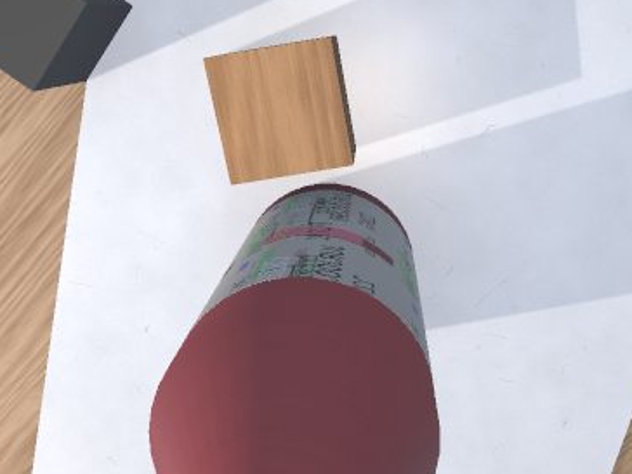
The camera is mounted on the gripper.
Prompt: Which sits in front relative to the camera, the spot at pixel (x=459, y=455) or the cube near (x=282, y=110)?
Response: The cube near (x=282, y=110)

Prompt: Which sits in front relative to the camera, the bottle near (x=294, y=441) or the spot at pixel (x=624, y=276)?
Response: The bottle near (x=294, y=441)

Prompt: Which sits in front relative to the camera, the spot at pixel (x=382, y=296) or the spot at pixel (x=403, y=169)?
Response: The spot at pixel (x=382, y=296)

Prompt: I want to know how far the spot at pixel (x=587, y=368) is from the camera. Answer in cm.
Response: About 35.3 cm

Prompt: Could you tell me how far apart the bottle near (x=294, y=441) and the spot at pixel (x=587, y=368) really are in cm?
Response: About 22.4 cm

